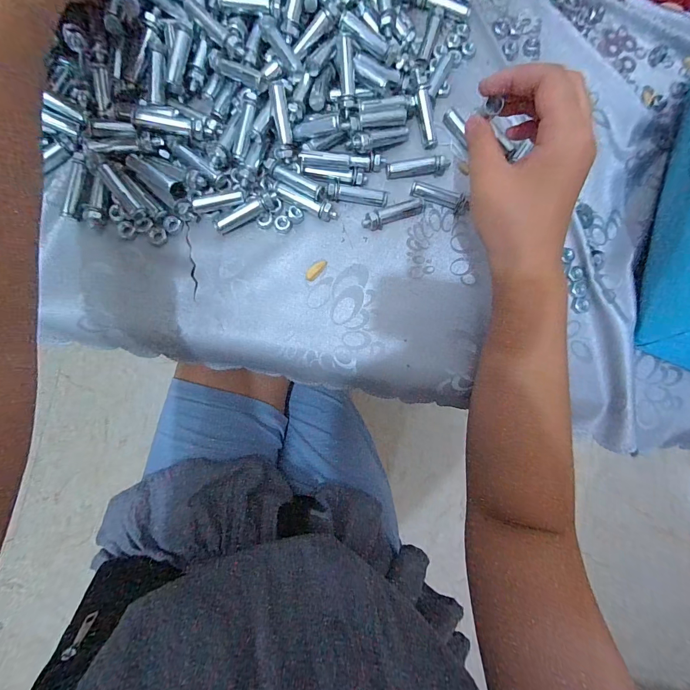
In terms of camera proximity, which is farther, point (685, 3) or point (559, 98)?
point (685, 3)

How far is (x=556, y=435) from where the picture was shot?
0.253 m

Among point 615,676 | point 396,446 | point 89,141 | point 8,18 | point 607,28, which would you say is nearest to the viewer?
point 8,18

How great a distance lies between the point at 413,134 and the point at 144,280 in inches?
10.13

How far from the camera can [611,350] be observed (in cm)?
29.4

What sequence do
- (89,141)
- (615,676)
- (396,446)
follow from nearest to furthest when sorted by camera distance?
(615,676)
(89,141)
(396,446)

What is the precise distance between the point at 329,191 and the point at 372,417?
0.865 metres

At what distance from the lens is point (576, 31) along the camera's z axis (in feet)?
1.069

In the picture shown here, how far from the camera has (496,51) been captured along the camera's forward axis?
1.038ft

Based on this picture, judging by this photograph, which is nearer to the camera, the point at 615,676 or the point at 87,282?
the point at 615,676

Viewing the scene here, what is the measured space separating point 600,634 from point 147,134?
470 mm

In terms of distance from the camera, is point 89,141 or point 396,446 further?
point 396,446

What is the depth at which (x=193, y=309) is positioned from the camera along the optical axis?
27.5 cm

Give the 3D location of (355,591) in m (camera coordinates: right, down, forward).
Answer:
(0.011, 0.259, 0.364)

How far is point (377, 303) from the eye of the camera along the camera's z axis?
11.38 inches

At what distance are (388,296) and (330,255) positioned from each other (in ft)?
0.195

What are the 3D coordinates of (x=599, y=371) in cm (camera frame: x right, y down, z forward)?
(22.0, 2.3, 30.0)

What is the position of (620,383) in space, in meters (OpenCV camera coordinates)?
(0.231, 0.033, 0.291)

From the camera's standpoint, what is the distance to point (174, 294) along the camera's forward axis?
27.3cm

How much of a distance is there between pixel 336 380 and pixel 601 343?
0.755 feet

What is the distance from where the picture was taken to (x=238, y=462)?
39.8 cm

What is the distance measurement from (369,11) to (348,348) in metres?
0.278

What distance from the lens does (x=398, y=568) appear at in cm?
40.2
